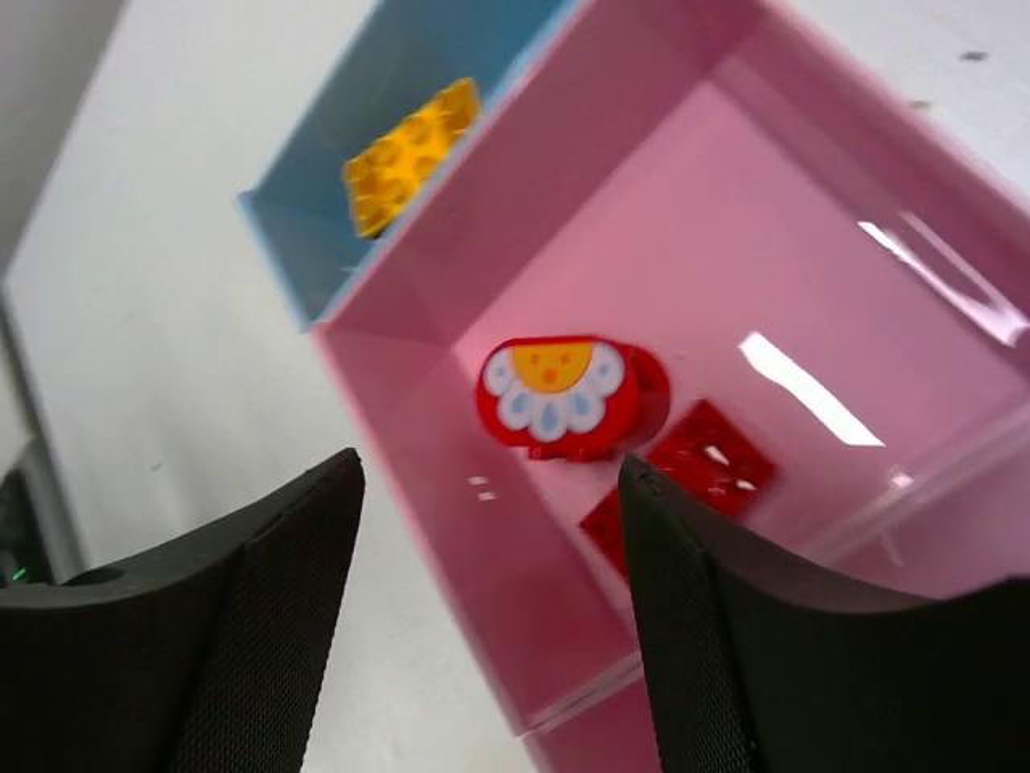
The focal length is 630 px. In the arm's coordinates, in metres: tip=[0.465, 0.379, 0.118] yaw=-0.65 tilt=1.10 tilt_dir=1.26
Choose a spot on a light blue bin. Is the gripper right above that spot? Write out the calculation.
Light blue bin: at (412, 47)
Spot straight below the gripper: (642, 467)
Gap right in the image ~ -0.068 m
Gap up in the image ~ 0.158 m
Image right, in the arm's axes = (cos(yaw), sin(yaw)) = (cos(-0.65), sin(-0.65)) = (0.796, -0.605)
Image up, in the arm's axes = (-sin(yaw), cos(yaw)) = (0.605, 0.796)
Move = gap right * image right + gap up * image up = -0.068 * (0.796, -0.605) + 0.158 * (0.605, 0.796) = (0.041, 0.167) m
Goal = tip + move = (0.465, 0.379) + (0.041, 0.167) = (0.506, 0.546) m
Distance to move = sqrt(0.041**2 + 0.167**2) = 0.172 m
Lined up (within 0.02 m)? 0.172 >= 0.02, so no
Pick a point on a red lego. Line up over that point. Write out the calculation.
Red lego: at (705, 454)
Spot straight below the gripper: (642, 467)
Gap right in the image ~ 0.030 m
Gap up in the image ~ 0.004 m
Image right, in the arm's axes = (cos(yaw), sin(yaw)) = (cos(-0.65), sin(-0.65)) = (0.796, -0.605)
Image up, in the arm's axes = (-sin(yaw), cos(yaw)) = (0.605, 0.796)
Move = gap right * image right + gap up * image up = 0.030 * (0.796, -0.605) + 0.004 * (0.605, 0.796) = (0.026, -0.015) m
Goal = tip + move = (0.465, 0.379) + (0.026, -0.015) = (0.491, 0.364) m
Distance to move = sqrt(0.026**2 + (-0.015)**2) = 0.030 m
Lined up already (within 0.02 m)? 0.030 >= 0.02, so no
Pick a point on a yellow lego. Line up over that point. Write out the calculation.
Yellow lego: at (383, 177)
Spot straight below the gripper: (642, 467)
Gap right in the image ~ -0.077 m
Gap up in the image ~ 0.107 m
Image right, in the arm's axes = (cos(yaw), sin(yaw)) = (cos(-0.65), sin(-0.65)) = (0.796, -0.605)
Image up, in the arm's axes = (-sin(yaw), cos(yaw)) = (0.605, 0.796)
Move = gap right * image right + gap up * image up = -0.077 * (0.796, -0.605) + 0.107 * (0.605, 0.796) = (0.003, 0.132) m
Goal = tip + move = (0.465, 0.379) + (0.003, 0.132) = (0.468, 0.511) m
Distance to move = sqrt(0.003**2 + 0.132**2) = 0.132 m
Lined up already (within 0.02 m)? 0.132 >= 0.02, so no
